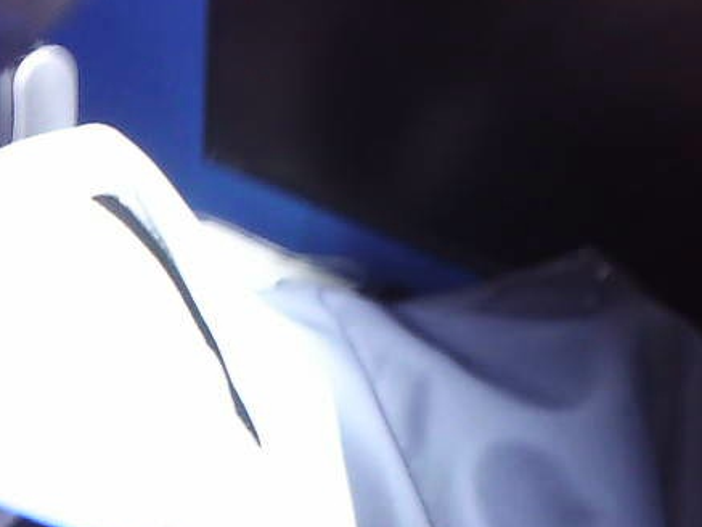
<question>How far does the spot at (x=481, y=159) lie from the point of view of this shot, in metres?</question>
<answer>I'd estimate 0.456 metres.</answer>
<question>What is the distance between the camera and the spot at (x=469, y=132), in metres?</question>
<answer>It's about 0.452 metres away.</answer>
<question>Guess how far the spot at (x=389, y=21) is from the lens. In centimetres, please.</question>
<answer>Looks like 45.0 centimetres.</answer>
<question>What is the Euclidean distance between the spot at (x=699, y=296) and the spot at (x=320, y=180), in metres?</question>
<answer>Roughly 0.258 metres.</answer>
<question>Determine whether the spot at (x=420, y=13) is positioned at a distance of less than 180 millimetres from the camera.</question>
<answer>no</answer>
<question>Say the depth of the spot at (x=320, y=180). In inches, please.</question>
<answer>Approximately 20.7 inches.</answer>
